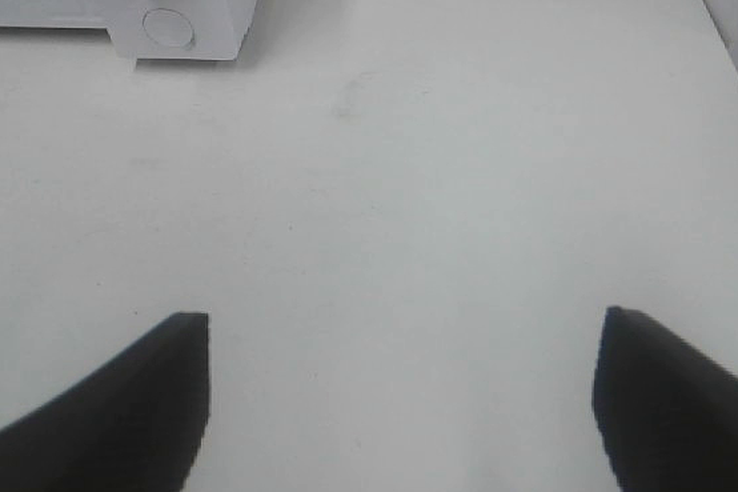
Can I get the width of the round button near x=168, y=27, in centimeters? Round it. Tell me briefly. About 4 centimetres, judging by the image.
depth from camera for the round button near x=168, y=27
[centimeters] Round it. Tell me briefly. 49 centimetres, roughly.
